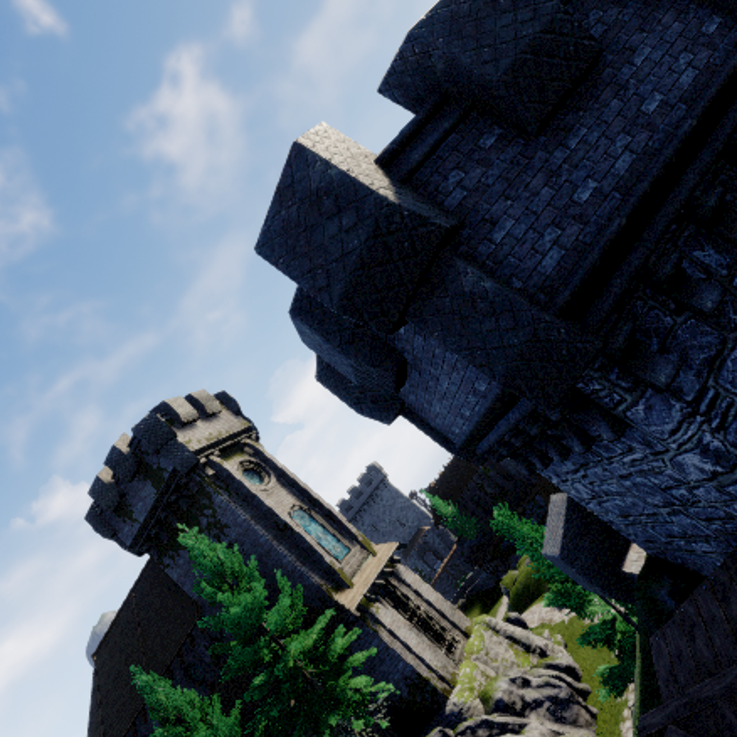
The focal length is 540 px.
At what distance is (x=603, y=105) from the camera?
230 inches

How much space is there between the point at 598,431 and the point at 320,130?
461 cm

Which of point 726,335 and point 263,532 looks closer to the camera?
point 726,335

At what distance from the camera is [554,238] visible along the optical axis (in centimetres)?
541

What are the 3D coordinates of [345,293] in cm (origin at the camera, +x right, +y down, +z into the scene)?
(-24, -80, 560)

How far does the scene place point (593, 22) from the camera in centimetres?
620

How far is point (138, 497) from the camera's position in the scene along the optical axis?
29.7 meters

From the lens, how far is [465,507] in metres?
67.8

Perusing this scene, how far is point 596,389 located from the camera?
18.4 feet

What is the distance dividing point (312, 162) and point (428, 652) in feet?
87.8

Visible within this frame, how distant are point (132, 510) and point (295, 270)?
2826cm

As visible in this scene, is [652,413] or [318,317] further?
[318,317]

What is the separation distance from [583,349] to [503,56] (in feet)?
10.6

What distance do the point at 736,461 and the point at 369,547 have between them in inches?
1088

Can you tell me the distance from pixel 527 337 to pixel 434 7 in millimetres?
3883

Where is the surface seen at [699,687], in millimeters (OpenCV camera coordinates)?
(3275, 3125, 5569)

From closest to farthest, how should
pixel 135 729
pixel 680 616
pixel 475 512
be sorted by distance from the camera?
pixel 680 616 < pixel 135 729 < pixel 475 512

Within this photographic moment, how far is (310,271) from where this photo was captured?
5.69 m

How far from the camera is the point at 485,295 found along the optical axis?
523 cm

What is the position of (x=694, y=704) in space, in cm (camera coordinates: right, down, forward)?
(318, 325, 551)

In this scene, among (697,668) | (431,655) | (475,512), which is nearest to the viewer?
(697,668)

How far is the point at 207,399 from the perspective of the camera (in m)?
33.0

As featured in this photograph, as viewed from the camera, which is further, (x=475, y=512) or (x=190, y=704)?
(x=475, y=512)
